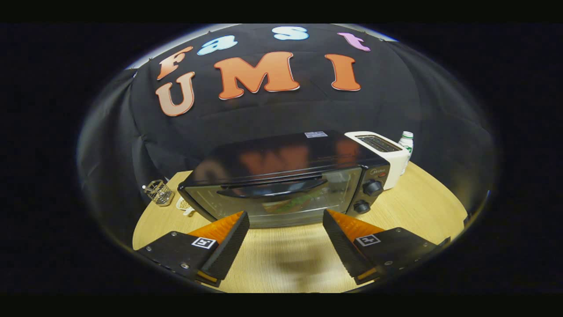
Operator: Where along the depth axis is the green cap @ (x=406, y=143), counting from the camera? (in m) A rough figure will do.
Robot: 0.33 meters
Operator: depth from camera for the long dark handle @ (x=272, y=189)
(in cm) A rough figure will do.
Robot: 19 centimeters
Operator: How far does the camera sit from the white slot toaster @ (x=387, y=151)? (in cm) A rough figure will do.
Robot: 30 centimeters
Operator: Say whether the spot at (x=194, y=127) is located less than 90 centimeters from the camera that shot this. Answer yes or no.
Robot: Yes
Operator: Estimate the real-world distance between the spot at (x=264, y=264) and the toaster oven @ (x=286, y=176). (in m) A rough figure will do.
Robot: 0.22 meters
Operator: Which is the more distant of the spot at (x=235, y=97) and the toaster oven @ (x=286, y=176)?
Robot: The spot at (x=235, y=97)
